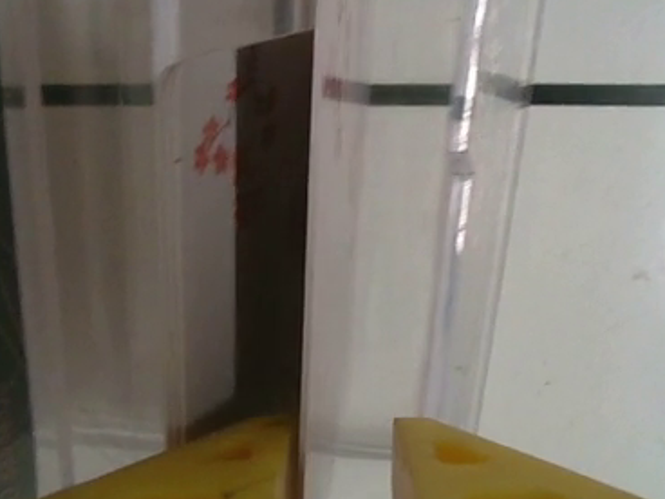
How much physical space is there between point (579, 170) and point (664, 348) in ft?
0.14

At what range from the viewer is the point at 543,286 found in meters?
0.14

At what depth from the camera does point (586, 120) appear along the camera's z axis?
0.13 metres

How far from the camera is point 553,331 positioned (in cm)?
14.4

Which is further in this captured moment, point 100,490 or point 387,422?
point 387,422

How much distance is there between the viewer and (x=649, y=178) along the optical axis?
130mm

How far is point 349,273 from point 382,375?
0.02 m

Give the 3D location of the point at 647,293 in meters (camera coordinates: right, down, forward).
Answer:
(0.062, 0.009, 0.140)

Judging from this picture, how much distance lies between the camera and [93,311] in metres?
0.14

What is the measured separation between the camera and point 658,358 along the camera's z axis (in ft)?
0.48

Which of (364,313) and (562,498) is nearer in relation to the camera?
(562,498)

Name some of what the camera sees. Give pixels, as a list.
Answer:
- clear tray [483, 112]

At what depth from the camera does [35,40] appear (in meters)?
0.12

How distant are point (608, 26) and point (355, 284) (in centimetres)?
6.5

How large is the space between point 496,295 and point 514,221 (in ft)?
0.05

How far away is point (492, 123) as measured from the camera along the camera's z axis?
0.415 feet

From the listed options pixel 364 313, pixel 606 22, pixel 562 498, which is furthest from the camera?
pixel 364 313

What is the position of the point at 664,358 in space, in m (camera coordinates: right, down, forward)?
(0.067, 0.022, 0.146)
